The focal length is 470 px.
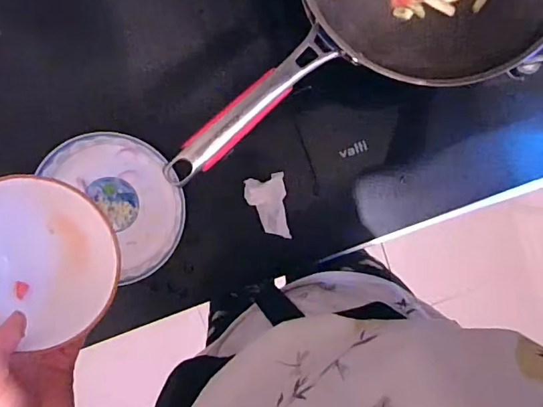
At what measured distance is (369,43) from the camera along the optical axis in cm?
63.5

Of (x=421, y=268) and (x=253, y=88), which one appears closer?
(x=253, y=88)

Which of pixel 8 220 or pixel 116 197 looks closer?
pixel 8 220

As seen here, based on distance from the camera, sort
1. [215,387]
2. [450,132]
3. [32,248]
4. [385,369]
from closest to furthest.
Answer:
1. [385,369]
2. [215,387]
3. [32,248]
4. [450,132]

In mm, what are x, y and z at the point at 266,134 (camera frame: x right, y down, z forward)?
(-8, -123, 842)

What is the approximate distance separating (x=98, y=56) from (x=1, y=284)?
532mm

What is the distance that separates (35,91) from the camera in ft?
2.70

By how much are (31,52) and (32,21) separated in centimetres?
5.1

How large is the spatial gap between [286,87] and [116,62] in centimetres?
46.7

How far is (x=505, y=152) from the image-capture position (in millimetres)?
685

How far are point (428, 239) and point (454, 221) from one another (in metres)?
0.10

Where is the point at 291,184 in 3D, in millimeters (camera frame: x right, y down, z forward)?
(37, -35, 866)

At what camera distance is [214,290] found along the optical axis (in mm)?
792

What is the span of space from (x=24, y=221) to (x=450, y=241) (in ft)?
3.91

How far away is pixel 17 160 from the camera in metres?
0.83

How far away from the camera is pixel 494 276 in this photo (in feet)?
4.22

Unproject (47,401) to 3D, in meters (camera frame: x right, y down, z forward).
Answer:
(-0.193, 0.171, 0.406)

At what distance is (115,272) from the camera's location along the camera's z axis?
0.39 meters

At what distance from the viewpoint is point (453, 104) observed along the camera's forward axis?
807mm

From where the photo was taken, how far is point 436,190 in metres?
0.70

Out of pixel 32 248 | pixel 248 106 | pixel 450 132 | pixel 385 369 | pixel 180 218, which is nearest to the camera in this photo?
pixel 385 369

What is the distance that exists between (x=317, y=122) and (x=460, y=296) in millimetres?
789
